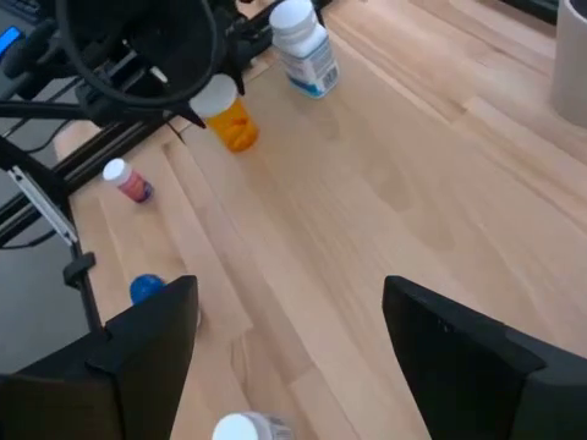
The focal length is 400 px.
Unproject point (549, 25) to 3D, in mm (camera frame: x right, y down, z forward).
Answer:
(327, -250, 541)

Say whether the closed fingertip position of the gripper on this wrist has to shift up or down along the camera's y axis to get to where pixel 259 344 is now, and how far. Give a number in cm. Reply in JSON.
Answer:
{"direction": "down", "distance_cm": 12.5}

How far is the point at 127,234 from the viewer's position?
23.70 inches

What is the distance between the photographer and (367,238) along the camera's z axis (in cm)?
31.8

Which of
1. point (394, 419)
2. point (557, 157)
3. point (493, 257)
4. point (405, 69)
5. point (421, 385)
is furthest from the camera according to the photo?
point (405, 69)

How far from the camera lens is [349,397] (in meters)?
0.27

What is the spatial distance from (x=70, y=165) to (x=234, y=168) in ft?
1.52

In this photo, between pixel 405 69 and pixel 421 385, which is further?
pixel 405 69

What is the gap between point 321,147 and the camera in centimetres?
37.2

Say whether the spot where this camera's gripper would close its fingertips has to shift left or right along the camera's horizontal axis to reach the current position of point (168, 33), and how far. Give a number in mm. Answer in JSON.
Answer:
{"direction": "left", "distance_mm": 83}

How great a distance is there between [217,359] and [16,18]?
104.7 centimetres

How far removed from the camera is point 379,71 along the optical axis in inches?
23.45

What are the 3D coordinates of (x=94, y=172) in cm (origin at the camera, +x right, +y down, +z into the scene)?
(-36.0, -8.5, 68.8)

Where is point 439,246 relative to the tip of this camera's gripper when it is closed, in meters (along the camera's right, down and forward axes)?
(0.105, 0.000, 0.189)

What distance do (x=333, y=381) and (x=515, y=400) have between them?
0.23 metres

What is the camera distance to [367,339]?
11.17 inches

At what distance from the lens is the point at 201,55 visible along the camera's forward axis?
25.7cm

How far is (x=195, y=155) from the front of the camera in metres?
0.42

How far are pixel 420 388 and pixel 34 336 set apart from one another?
196.5 centimetres

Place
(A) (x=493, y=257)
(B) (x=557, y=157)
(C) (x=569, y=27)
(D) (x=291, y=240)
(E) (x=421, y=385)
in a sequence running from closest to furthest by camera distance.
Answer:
(E) (x=421, y=385) → (A) (x=493, y=257) → (D) (x=291, y=240) → (C) (x=569, y=27) → (B) (x=557, y=157)

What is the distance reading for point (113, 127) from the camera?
68.7cm

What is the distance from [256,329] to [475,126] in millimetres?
362

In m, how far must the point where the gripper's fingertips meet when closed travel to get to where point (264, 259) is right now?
0.23

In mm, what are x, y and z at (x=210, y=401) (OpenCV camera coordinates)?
(-95, 208, 445)

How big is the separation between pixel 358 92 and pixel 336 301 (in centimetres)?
20.5

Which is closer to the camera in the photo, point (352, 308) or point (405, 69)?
point (352, 308)

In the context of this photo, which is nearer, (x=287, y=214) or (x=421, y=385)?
(x=421, y=385)
